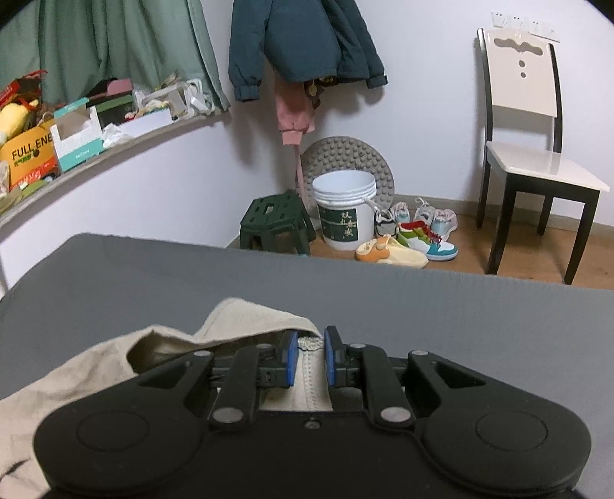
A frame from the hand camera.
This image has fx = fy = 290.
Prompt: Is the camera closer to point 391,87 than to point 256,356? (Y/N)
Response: N.

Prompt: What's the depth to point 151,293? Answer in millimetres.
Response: 273mm.

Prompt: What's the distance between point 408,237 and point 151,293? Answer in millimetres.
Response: 948mm.

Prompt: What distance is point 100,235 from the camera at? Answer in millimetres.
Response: 467mm.

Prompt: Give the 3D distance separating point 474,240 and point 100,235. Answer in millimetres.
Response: 1296mm.

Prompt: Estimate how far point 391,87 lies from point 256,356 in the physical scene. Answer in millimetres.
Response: 1387mm.

